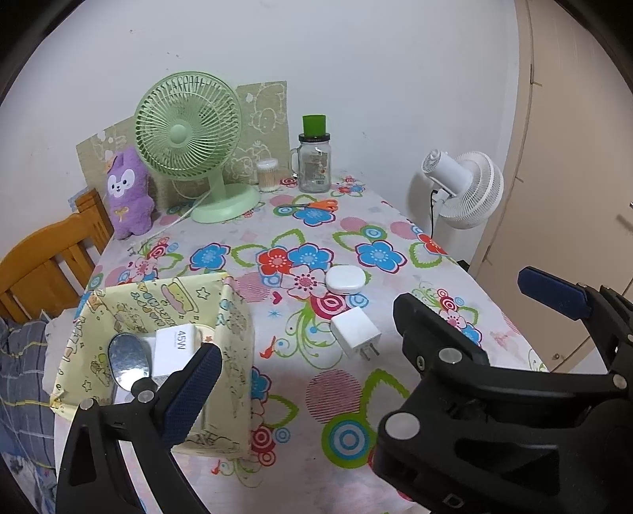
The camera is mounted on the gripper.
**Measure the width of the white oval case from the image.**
0.055 meters

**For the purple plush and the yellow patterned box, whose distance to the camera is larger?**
The purple plush

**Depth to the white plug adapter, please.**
0.254 meters

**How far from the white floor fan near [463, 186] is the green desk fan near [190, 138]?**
0.745 meters

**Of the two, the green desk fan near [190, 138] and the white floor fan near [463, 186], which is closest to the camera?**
The green desk fan

